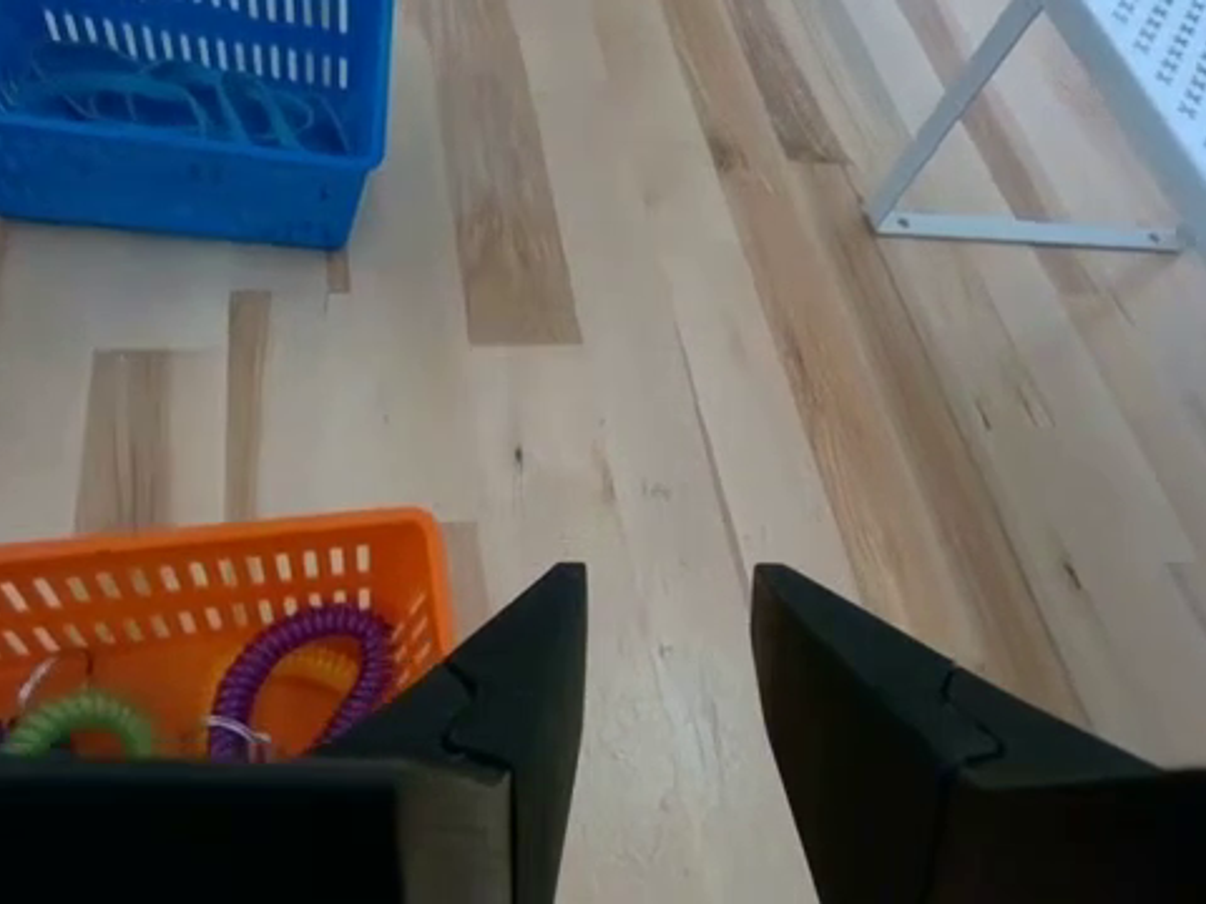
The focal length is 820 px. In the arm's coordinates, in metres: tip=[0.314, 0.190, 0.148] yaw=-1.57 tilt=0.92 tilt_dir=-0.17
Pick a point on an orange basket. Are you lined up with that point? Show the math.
Orange basket: at (94, 583)
Going straight down, the gripper lands at: (515, 789)
Error right in the image ≈ -0.114 m
Error up in the image ≈ 0.038 m
Image right, in the arm's axes = (cos(yaw), sin(yaw)) = (cos(-1.57), sin(-1.57)) = (0.001, -1.000)
Image up, in the arm's axes = (-sin(yaw), cos(yaw)) = (1.000, 0.001)
Move = error right × image right + error up × image up = -0.114 × (0.001, -1.000) + 0.038 × (1.000, 0.001) = (0.038, 0.114) m
Goal = tip + move = (0.314, 0.190) + (0.038, 0.114) = (0.352, 0.304) m
Distance to move = √(0.038² + 0.114²) = 0.120 m
Lined up (within 0.02 m)? 0.120 ≥ 0.02, so no
